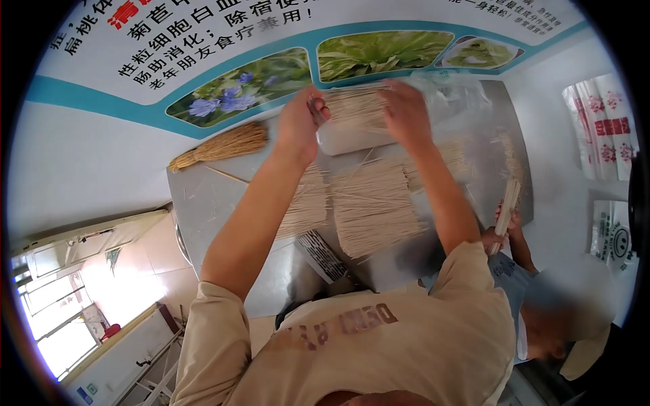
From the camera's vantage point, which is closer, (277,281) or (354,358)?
(354,358)

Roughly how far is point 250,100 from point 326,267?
1.835 ft

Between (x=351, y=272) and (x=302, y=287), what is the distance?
0.717 feet

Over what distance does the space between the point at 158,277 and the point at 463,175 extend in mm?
2533

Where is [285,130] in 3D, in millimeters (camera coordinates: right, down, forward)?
(-54, -99, 264)

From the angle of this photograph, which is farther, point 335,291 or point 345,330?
point 335,291

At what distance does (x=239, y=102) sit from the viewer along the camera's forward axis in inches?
17.91

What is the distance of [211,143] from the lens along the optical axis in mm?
610

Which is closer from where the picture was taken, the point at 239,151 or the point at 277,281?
the point at 239,151

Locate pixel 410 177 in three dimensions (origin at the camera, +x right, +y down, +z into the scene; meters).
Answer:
(0.278, -0.087, 0.641)

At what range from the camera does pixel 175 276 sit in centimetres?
163.0

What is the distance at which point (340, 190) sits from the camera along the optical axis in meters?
0.65

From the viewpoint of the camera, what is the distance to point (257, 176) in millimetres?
270

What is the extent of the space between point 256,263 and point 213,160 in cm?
51.8

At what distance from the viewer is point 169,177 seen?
667 mm

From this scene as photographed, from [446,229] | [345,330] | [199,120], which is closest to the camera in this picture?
[345,330]

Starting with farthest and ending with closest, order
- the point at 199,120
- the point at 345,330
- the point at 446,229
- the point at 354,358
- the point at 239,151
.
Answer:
1. the point at 239,151
2. the point at 199,120
3. the point at 446,229
4. the point at 345,330
5. the point at 354,358

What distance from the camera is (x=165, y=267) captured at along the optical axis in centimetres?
156.2

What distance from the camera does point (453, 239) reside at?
1.228 feet

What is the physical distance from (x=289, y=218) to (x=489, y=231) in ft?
2.25

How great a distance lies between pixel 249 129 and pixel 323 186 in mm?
298

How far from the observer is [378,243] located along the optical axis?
66.8 centimetres

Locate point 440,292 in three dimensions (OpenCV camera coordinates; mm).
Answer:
(189, 146, 285)
